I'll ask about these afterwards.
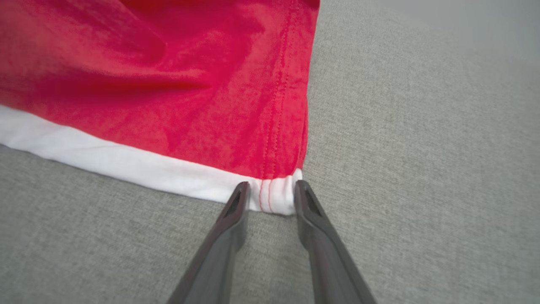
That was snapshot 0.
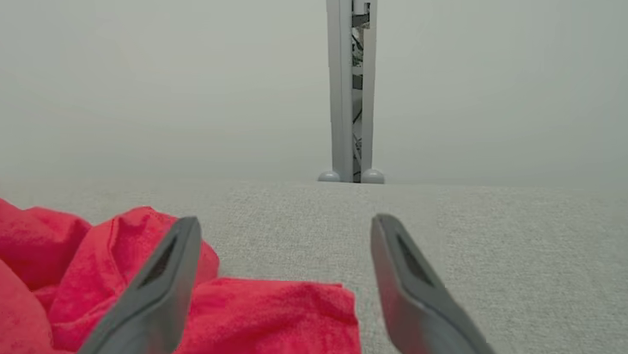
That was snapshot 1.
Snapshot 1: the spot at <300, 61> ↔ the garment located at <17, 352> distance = 54.9 cm
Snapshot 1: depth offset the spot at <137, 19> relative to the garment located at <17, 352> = 48.0 cm
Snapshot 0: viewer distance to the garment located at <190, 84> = 11.5 cm
